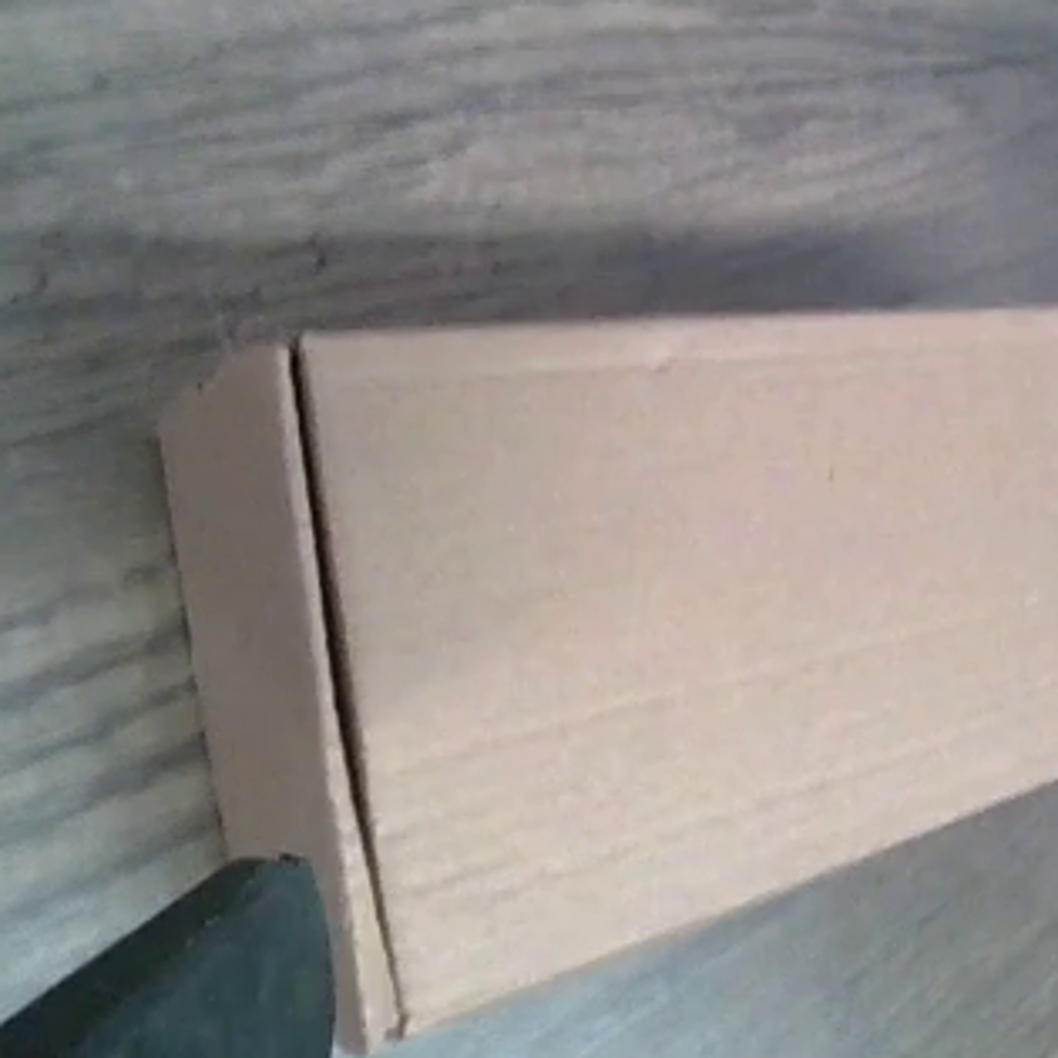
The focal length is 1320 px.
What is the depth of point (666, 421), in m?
0.201
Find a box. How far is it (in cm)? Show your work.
Pixel: (606, 629)
Opposite edges: (624, 323), (735, 908)
Apparent size = sqrt((735 - 624)^2 + (908 - 323)^2) = 595 px
Physical size: about 8.8 cm
Distance = focal length * physical size / apparent size = 1320 * 8.8 / 595 = 19.5 cm
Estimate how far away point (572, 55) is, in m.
0.269
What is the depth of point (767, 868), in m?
0.200
